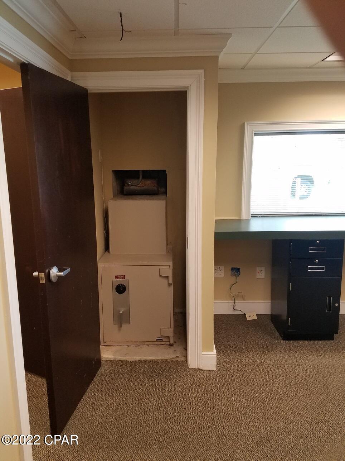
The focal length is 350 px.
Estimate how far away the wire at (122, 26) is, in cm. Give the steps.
Opposite edges: (120, 11), (121, 41)
Physical size: about 16.7 cm
Size in pixels = sqrt((121 - 120)^2 + (41 - 11)^2) = 30 px
Distance from the camera = focal length * physical size / size in pixels = 350 * 16.7 / 30 = 194.8 cm
